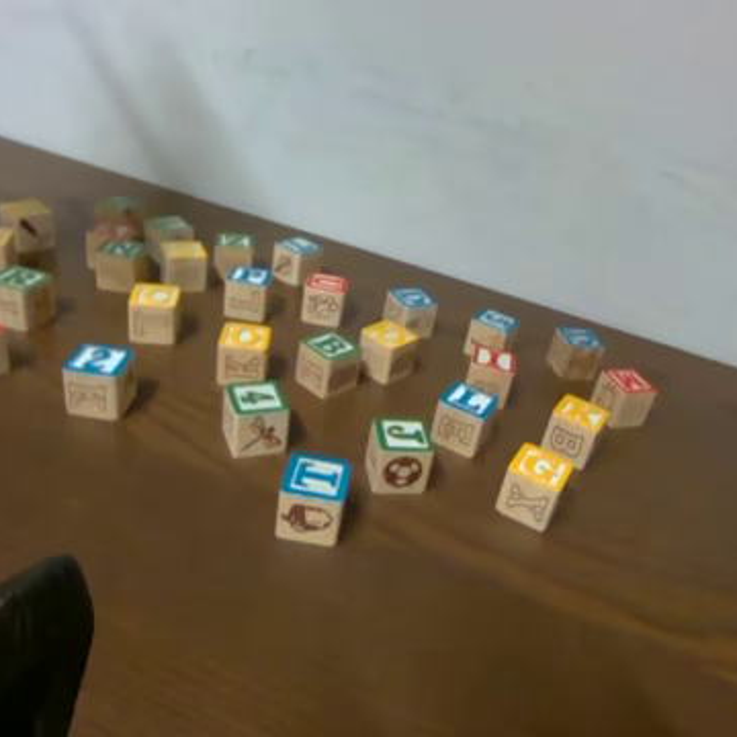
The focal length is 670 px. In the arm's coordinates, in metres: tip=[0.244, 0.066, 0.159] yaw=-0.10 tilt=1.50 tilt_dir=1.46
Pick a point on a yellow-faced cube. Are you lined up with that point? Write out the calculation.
Yellow-faced cube: at (537, 473)
Going straight down, the gripper lands: below the image
Offset right in the image ≈ 0.088 m
Offset up in the image ≈ 0.220 m
Image right, in the arm's axes = (cos(yaw), sin(yaw)) = (cos(-0.10), sin(-0.10)) = (0.995, -0.100)
Image up, in the arm's axes = (-sin(yaw), cos(yaw)) = (0.100, 0.995)
Move = offset right * image right + offset up * image up = 0.088 * (0.995, -0.100) + 0.220 * (0.100, 0.995) = (0.110, 0.210) m
Target = tip + move = (0.244, 0.066) + (0.110, 0.210) = (0.354, 0.276) m
Length of the move = sqrt(0.110^2 + 0.210^2) = 0.237 m
Lined up (within 0.02 m)? 0.237 >= 0.02, so no
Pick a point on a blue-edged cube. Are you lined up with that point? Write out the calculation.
Blue-edged cube: at (320, 473)
Going straight down, the gripper lands: below the image
Offset right in the image ≈ -0.025 m
Offset up in the image ≈ 0.190 m
Image right, in the arm's axes = (cos(yaw), sin(yaw)) = (cos(-0.10), sin(-0.10)) = (0.995, -0.100)
Image up, in the arm's axes = (-sin(yaw), cos(yaw)) = (0.100, 0.995)
Move = offset right * image right + offset up * image up = -0.025 * (0.995, -0.100) + 0.190 * (0.100, 0.995) = (-0.006, 0.192) m
Target = tip + move = (0.244, 0.066) + (-0.006, 0.192) = (0.238, 0.258) m
Length of the move = sqrt((-0.006)^2 + 0.192^2) = 0.192 m
Lined up (within 0.02 m)? 0.192 >= 0.02, so no
